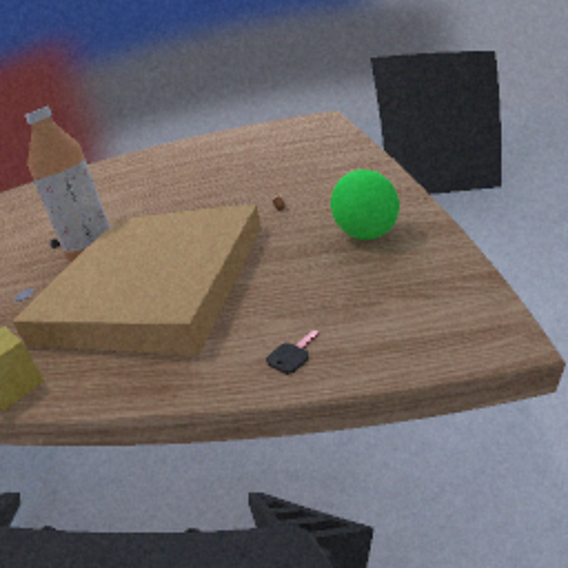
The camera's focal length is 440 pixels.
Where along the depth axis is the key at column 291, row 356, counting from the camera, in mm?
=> 292mm.
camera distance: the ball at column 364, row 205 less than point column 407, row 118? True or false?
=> True.
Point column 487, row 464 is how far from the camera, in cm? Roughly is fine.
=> 107cm.
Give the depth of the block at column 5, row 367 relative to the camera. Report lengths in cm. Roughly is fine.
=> 27cm.
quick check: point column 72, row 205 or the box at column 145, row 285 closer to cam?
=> The box at column 145, row 285.
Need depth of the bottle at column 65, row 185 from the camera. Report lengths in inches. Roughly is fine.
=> 18in.
